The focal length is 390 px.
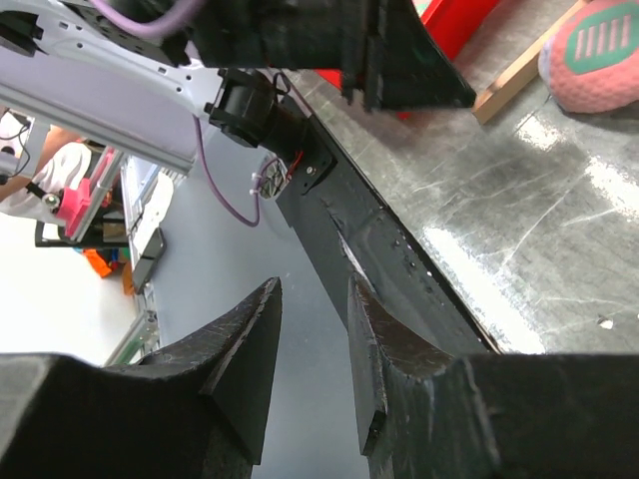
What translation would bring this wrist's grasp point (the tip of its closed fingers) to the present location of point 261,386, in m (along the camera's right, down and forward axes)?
(-0.013, 0.024, -0.039)

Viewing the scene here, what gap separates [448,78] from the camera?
279 mm

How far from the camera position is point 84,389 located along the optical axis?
0.123 feet

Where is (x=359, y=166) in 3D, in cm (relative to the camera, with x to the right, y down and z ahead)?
(4.2, -9.0, 50.0)

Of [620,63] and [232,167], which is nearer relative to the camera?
[620,63]

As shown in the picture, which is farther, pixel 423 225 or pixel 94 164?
pixel 94 164

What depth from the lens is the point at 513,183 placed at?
357mm

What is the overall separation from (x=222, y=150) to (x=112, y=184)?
68.5cm

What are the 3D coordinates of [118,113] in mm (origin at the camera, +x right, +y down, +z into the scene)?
(-396, -235, 738)

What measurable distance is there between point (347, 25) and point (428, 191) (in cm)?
20.9

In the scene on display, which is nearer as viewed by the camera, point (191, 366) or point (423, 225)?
point (191, 366)

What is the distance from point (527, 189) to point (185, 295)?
599 millimetres

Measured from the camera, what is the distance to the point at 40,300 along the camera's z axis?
2.261 meters

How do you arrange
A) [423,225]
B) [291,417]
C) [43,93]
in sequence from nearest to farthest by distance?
1. [423,225]
2. [291,417]
3. [43,93]

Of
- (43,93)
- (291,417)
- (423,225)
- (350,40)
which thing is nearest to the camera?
(350,40)

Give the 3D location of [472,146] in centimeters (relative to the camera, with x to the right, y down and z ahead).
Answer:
(14.7, -9.2, 39.5)

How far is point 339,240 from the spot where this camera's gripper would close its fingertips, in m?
0.334

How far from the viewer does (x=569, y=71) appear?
30.4 cm

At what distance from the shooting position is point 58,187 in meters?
1.388

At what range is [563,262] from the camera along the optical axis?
1.022 ft

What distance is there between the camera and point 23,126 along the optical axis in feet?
2.499

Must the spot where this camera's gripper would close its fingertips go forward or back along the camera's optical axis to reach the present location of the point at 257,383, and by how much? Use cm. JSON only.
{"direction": "back", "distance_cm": 4.5}

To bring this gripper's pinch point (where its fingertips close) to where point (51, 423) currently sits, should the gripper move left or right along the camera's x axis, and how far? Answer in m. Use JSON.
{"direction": "left", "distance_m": 0.018}

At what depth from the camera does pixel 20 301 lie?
2.192 m

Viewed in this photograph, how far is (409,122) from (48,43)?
0.409 meters

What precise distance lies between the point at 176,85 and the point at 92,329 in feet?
7.648
